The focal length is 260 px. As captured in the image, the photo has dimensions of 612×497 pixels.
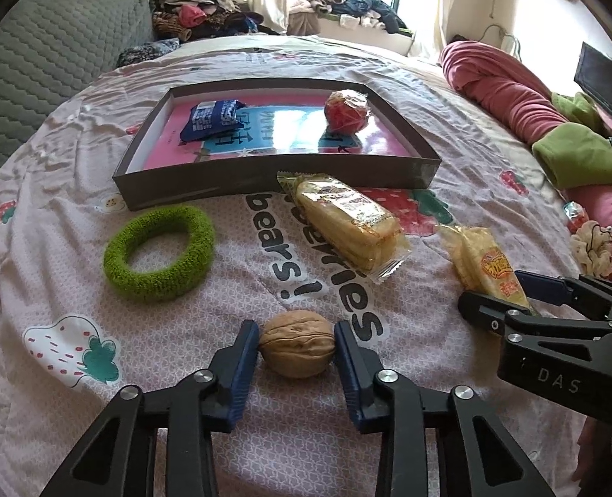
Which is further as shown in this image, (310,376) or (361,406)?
(310,376)

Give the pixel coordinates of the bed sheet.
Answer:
(75, 292)

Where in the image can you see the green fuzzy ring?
[159,253]

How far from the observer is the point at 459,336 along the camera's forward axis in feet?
0.422

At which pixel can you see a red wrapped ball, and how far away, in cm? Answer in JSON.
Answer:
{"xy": [347, 110], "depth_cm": 23.7}

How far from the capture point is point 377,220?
0.504 feet

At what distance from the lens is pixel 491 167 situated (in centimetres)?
30.1

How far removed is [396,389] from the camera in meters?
0.068

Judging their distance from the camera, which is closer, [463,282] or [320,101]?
[463,282]

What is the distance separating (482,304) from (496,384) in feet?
0.174

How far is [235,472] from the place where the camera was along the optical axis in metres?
0.075

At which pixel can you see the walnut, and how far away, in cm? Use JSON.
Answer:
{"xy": [298, 343], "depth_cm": 10.2}

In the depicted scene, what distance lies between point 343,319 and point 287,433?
68mm

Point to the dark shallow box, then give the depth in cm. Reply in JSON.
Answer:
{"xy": [203, 187], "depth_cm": 19.1}

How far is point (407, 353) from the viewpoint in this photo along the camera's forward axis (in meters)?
0.122

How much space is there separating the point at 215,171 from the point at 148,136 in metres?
0.131

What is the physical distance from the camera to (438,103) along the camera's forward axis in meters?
0.453

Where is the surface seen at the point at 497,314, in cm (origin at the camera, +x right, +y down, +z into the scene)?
(10.7, 3.5, 10.9)

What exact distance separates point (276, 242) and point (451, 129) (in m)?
0.393

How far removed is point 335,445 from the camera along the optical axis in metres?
0.089

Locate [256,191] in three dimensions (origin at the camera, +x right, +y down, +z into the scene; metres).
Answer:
(-0.041, -0.047, 0.207)

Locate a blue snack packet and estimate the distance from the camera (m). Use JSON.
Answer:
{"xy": [213, 118], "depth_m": 0.239}

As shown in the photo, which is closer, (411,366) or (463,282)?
(411,366)
